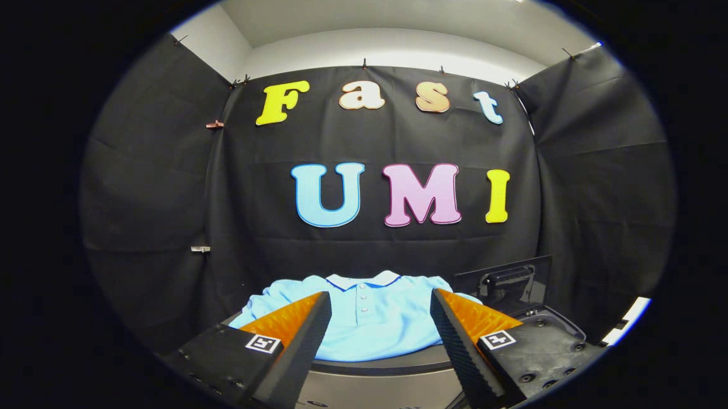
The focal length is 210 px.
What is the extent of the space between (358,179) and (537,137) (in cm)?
116.2

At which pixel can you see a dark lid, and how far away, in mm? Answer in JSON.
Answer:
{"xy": [505, 283], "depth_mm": 430}

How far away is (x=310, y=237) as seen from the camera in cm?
89.3

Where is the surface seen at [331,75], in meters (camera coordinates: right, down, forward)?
(-0.209, -0.854, 0.969)

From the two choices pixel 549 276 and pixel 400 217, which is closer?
pixel 549 276

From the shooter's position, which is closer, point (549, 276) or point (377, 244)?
point (549, 276)

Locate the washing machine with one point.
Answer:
(382,367)

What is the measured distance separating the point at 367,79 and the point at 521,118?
3.278 feet

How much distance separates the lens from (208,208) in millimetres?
889

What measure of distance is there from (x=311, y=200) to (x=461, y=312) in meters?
0.864

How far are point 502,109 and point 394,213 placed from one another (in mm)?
1005

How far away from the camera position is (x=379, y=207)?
0.899 meters

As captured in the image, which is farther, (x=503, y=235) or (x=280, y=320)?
(x=503, y=235)

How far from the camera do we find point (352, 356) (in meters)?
0.172

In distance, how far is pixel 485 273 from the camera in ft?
1.460

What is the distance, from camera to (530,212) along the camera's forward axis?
34.47 inches

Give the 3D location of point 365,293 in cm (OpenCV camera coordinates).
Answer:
(0.0, 18.5, 34.2)

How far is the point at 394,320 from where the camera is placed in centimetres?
24.8

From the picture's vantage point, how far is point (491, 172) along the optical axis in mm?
900
